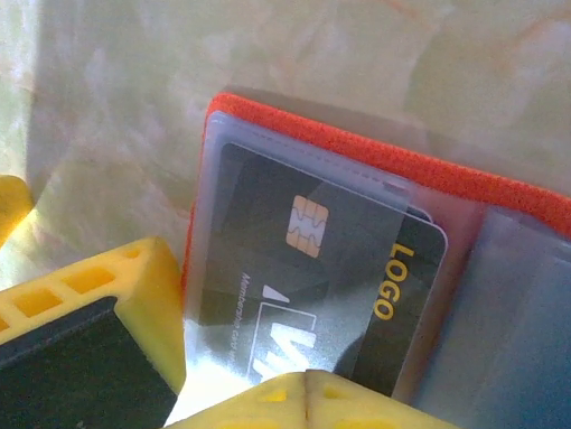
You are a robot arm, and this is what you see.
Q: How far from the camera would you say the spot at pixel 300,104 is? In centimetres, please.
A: About 9.6 cm
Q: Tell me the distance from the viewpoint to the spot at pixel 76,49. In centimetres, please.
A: About 14.5 cm
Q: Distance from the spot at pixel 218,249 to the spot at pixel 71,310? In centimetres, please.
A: About 3.5 cm
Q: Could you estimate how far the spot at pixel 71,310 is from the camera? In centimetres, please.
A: About 8.8 cm
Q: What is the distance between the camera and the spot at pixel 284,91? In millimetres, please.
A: About 98 mm
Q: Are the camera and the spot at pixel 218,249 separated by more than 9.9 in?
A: Nope
